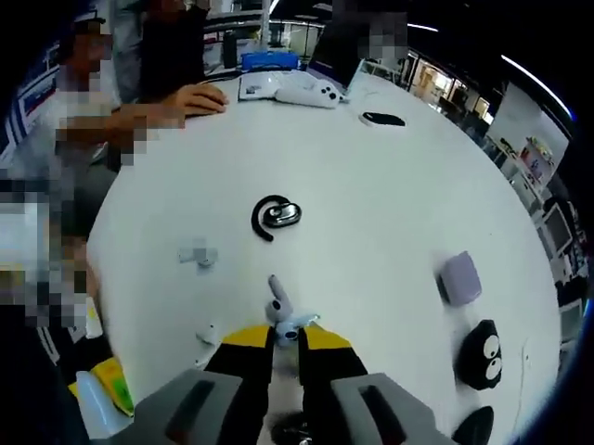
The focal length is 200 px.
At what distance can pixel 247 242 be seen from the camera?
0.518 feet

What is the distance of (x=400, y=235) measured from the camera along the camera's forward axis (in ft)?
0.571

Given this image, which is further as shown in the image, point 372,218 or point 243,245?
point 372,218

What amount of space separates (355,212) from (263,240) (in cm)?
9.4

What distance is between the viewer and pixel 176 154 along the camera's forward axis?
8.84 inches

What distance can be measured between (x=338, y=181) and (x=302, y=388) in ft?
0.655

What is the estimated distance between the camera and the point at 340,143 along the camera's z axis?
0.258m

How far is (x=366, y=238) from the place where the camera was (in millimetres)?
168

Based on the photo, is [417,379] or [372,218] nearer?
[417,379]

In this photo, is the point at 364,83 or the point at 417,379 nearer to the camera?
the point at 417,379

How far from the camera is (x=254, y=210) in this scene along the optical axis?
172mm

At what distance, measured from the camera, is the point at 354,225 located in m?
0.175

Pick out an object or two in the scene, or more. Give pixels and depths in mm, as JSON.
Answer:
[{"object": "light-blue earbud", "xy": [281, 313], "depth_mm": 121}]

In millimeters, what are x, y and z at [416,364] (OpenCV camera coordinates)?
(101, 104, 106)

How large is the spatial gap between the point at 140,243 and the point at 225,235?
90 mm

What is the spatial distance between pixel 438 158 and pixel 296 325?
0.407 m

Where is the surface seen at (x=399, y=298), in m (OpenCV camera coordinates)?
(0.091, 0.053, 0.138)

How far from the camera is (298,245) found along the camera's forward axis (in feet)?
0.525
